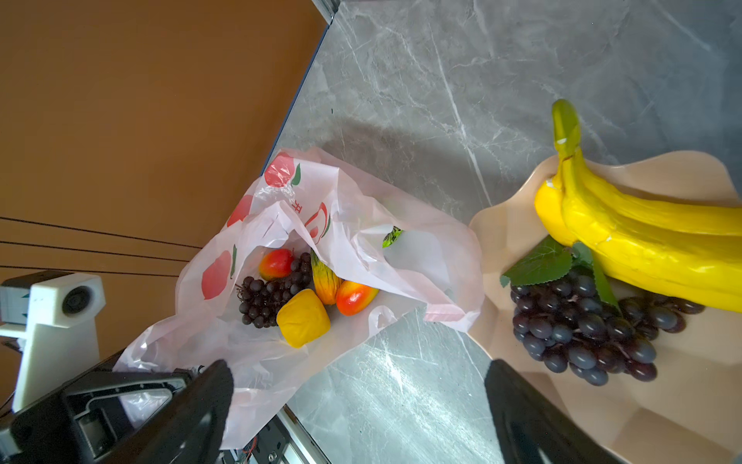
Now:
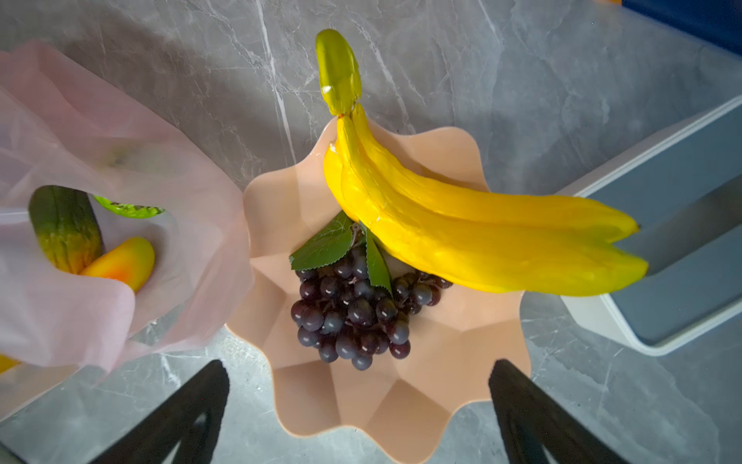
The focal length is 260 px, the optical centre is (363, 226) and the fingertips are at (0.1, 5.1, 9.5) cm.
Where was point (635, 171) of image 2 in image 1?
out of view
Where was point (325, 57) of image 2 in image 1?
[561, 118]
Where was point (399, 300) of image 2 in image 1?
[631, 322]
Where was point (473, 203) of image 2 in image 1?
[730, 219]
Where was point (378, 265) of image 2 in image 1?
[603, 284]
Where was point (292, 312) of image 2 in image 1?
[514, 322]
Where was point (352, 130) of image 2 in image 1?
[575, 167]
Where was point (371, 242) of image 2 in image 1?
[596, 262]
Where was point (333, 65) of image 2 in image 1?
[565, 122]
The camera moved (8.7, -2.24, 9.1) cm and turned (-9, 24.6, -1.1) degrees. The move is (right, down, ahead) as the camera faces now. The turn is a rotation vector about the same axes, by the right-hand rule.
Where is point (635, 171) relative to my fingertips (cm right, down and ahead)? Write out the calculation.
Match in image 1: out of view, so can't triangulate
Depth ≈ 20.6 cm
Right of the camera ≈ 21.7 cm
Down from the camera ≈ -4.1 cm
From the fingertips = (right, down, depth) - fingertips = (21.7, -4.1, 20.6) - (0.1, 5.1, 9.5) = (21.6, -9.2, 11.1) cm
Would closing now pinch that exact spot? no
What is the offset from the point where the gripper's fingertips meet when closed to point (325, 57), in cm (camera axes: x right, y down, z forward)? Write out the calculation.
Match in image 1: (561, 118)
Lens distortion: small
With the camera's turn undone = (561, 118) rotated by (9, -24.6, 1.1) degrees = (431, 96)
Disparity in x = 431 - 325 = 106 px
Pixels from centre = 431 - 363 = 68 px
Depth = (focal length * move right - pixels from centre * move ahead) / disparity = (260 * 8.7 - 68 * 9.1) / 106 = (2262 - 618.8) / 106 = 1643.2 / 106 = 15.5 cm
Right of the camera ≈ -2.3 cm
Down from the camera ≈ -9.4 cm
From the fingertips = (right, down, depth) - fingertips = (-2.3, -9.4, 15.5) - (0.1, 5.1, 9.5) = (-2.4, -14.5, 6.0) cm
Would closing now pinch that exact spot? no
